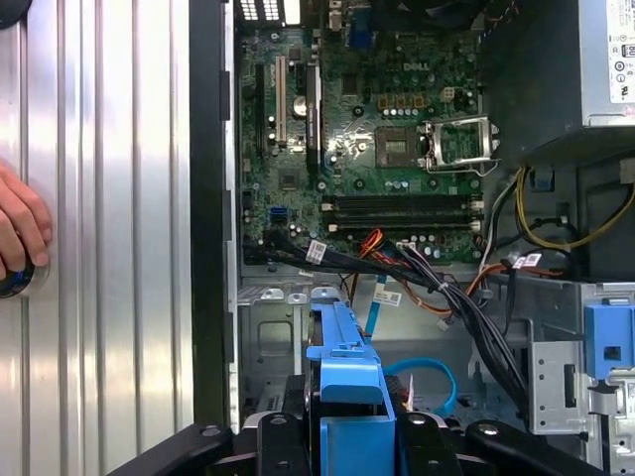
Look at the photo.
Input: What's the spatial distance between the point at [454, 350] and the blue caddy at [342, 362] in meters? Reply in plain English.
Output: The point at [454, 350] and the blue caddy at [342, 362] sit about 0.334 metres from each other.
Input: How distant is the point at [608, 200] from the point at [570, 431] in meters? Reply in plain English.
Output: The actual distance between the point at [570, 431] and the point at [608, 200] is close to 0.229 metres.
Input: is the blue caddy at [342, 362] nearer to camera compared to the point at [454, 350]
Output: Yes
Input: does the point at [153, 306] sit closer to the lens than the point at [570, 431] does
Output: No
